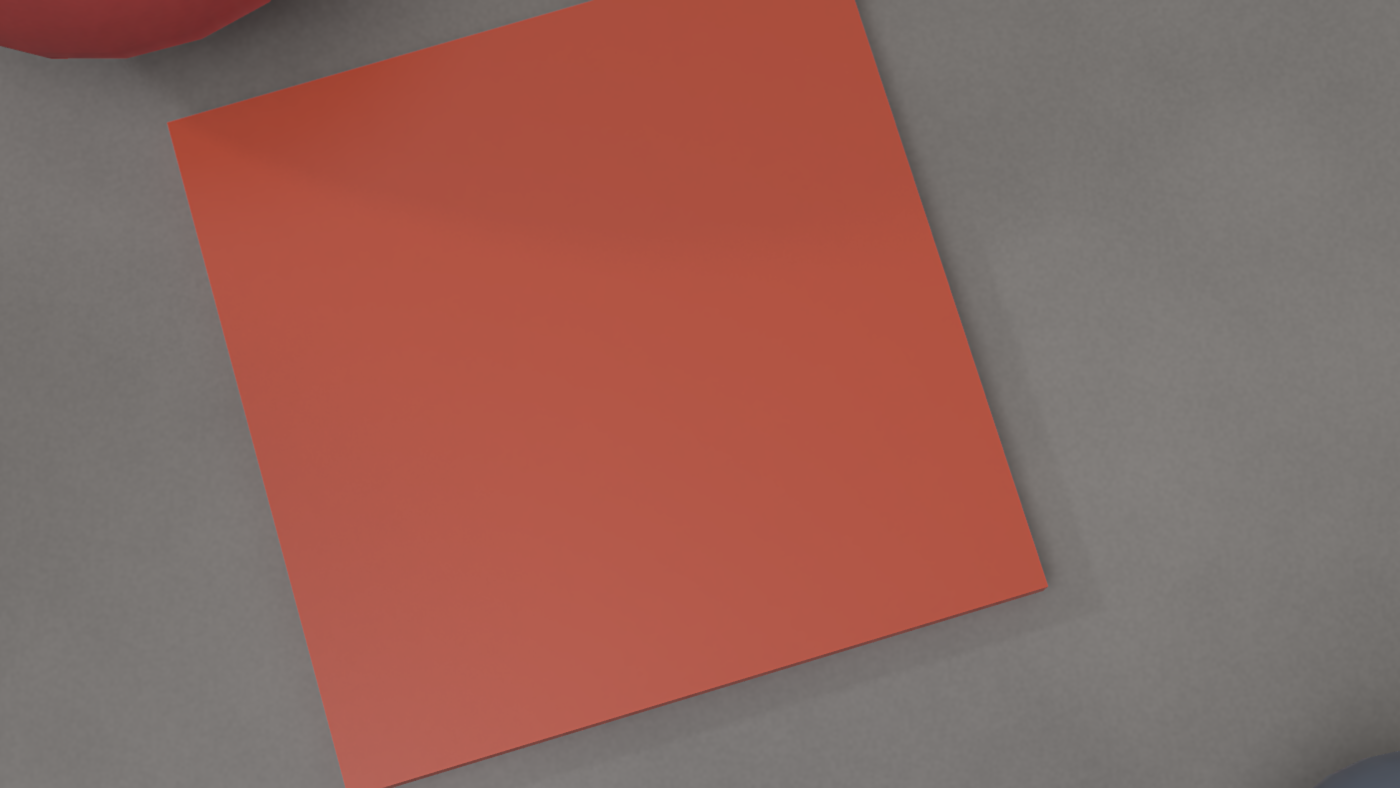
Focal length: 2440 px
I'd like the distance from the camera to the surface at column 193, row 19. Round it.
11 inches, roughly.
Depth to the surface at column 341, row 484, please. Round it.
The surface at column 341, row 484 sits about 12 inches away.
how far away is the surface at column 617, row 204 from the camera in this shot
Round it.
About 12 inches.
